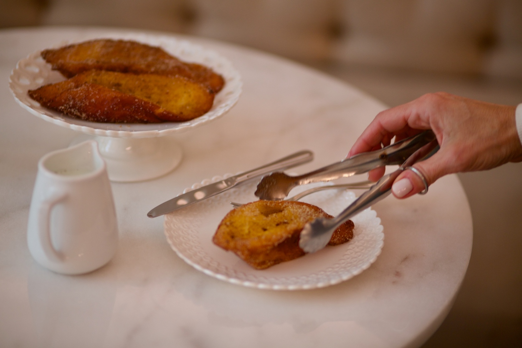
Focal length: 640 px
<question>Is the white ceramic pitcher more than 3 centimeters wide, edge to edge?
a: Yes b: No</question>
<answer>a</answer>
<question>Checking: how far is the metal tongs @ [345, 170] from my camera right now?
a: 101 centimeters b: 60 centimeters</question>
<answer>b</answer>
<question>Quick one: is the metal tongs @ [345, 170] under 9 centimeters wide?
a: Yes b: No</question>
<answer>a</answer>
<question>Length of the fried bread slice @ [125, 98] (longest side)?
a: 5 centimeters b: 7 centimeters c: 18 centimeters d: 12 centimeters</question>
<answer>c</answer>
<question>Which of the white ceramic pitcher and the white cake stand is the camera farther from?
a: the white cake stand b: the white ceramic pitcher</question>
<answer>a</answer>
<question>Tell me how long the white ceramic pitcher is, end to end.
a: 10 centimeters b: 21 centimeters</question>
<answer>a</answer>
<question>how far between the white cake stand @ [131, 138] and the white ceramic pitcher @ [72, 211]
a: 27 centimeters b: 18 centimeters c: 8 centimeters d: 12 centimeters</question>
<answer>b</answer>
